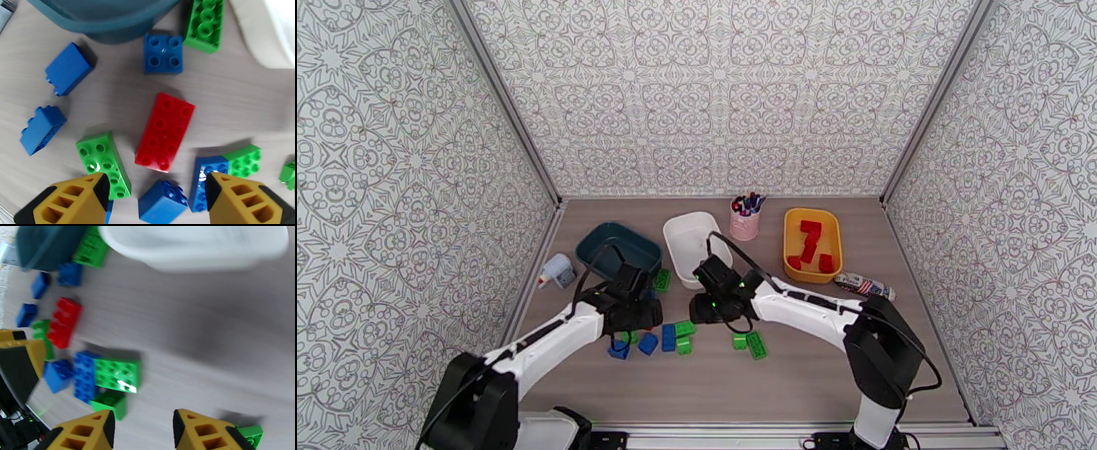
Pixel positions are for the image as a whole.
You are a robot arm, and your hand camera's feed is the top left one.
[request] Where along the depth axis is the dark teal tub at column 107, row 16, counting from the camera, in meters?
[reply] Around 0.125 meters.
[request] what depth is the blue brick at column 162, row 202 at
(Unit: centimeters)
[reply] Around 11.5 centimeters.
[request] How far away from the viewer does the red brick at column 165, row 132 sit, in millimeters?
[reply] Around 121 millimeters.
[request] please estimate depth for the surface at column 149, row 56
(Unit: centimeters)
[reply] Around 11.6 centimeters.
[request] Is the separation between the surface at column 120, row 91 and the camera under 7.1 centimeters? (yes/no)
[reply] No.
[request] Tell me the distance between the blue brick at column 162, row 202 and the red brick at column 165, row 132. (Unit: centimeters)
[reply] Around 6.3 centimeters.
